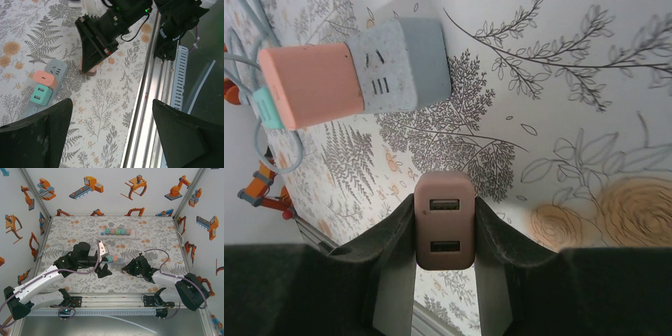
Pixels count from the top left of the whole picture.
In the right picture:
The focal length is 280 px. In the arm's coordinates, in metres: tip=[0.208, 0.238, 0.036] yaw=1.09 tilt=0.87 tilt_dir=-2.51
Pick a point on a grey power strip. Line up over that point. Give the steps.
Grey power strip: pixel (407, 63)
Spot straight below the gripper: (476, 185)
Gap right in the image ≈ -0.023 m
Gap up in the image ≈ 0.069 m
Image right, in the arm's axes = (cos(yaw), sin(yaw)) = (cos(1.09), sin(1.09)) = (0.462, 0.887)
Image up, in the arm's axes = (-sin(yaw), cos(yaw)) = (-0.887, 0.462)
Move = gap right × image right + gap up × image up = -0.023 × (0.462, 0.887) + 0.069 × (-0.887, 0.462) = (-0.072, 0.011) m
New position = tip + move = (0.208, 0.238) + (-0.072, 0.011) = (0.136, 0.249) m
Distance to move = √((-0.072)² + 0.011²) = 0.073 m
Lined up before moving (within 0.02 m)? 0.073 ≥ 0.02, so no
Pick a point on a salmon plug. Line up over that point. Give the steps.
Salmon plug: pixel (311, 84)
Spot straight below the gripper: (476, 185)
Gap right in the image ≈ -0.070 m
Gap up in the image ≈ 0.056 m
Image right, in the arm's axes = (cos(yaw), sin(yaw)) = (cos(1.09), sin(1.09)) = (0.462, 0.887)
Image up, in the arm's axes = (-sin(yaw), cos(yaw)) = (-0.887, 0.462)
Move = gap right × image right + gap up × image up = -0.070 × (0.462, 0.887) + 0.056 × (-0.887, 0.462) = (-0.082, -0.036) m
New position = tip + move = (0.208, 0.238) + (-0.082, -0.036) = (0.126, 0.202) m
Distance to move = √((-0.082)² + (-0.036)²) = 0.090 m
Lined up before moving (within 0.02 m)? 0.090 ≥ 0.02, so no
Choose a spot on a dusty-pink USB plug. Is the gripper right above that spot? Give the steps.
Dusty-pink USB plug: pixel (444, 229)
Spot straight below the gripper: (476, 185)
Gap right in the image ≈ 0.021 m (as if seen from straight overhead; perspective puts the point's pixel left of the landing spot)
Gap up in the image ≈ 0.008 m (as if seen from straight overhead; perspective puts the point's pixel below the landing spot)
Image right, in the arm's axes = (cos(yaw), sin(yaw)) = (cos(1.09), sin(1.09)) = (0.462, 0.887)
Image up, in the arm's axes = (-sin(yaw), cos(yaw)) = (-0.887, 0.462)
Move = gap right × image right + gap up × image up = 0.021 × (0.462, 0.887) + 0.008 × (-0.887, 0.462) = (0.003, 0.022) m
New position = tip + move = (0.208, 0.238) + (0.003, 0.022) = (0.211, 0.260) m
Distance to move = √(0.003² + 0.022²) = 0.022 m
Lined up (within 0.02 m)? 0.022 ≥ 0.02, so no
